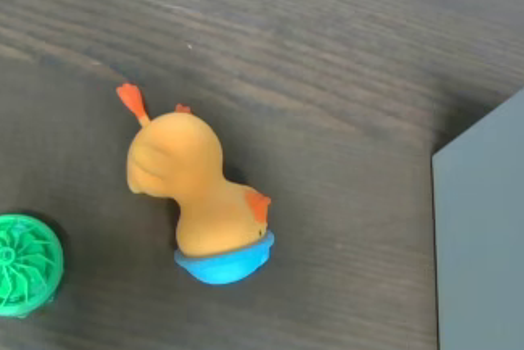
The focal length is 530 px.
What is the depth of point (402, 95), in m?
0.38
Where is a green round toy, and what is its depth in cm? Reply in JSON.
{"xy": [12, 254], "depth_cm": 26.0}
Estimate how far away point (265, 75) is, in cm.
36.0
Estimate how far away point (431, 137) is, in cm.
36.7
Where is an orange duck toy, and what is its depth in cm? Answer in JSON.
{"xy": [223, 234], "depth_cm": 26.6}
